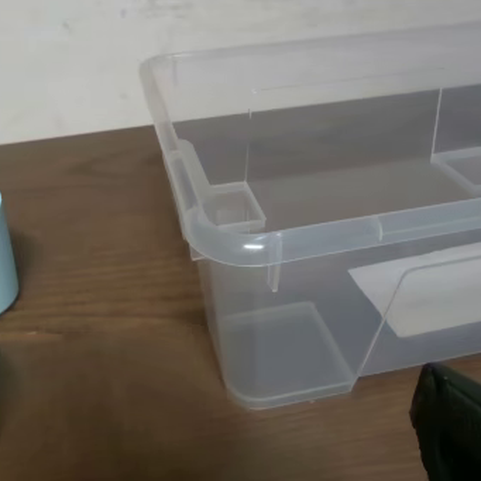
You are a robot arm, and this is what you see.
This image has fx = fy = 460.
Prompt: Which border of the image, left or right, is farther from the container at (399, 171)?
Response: left

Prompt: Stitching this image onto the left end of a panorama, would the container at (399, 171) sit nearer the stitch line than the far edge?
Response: yes

